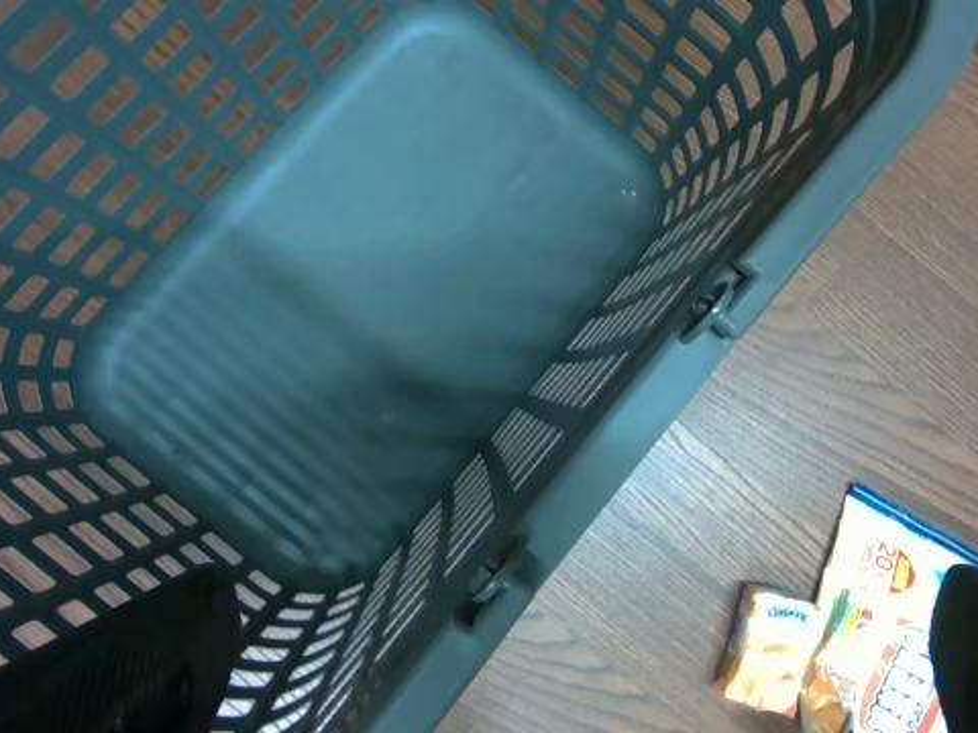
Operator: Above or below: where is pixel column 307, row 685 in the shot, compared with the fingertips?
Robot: below
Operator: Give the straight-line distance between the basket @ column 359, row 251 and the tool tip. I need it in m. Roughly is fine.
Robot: 0.39 m
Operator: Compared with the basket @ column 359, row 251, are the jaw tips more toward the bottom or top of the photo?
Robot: bottom
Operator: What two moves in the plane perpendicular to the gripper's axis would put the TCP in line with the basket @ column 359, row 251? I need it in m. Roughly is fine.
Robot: left 0.14 m and down 0.05 m
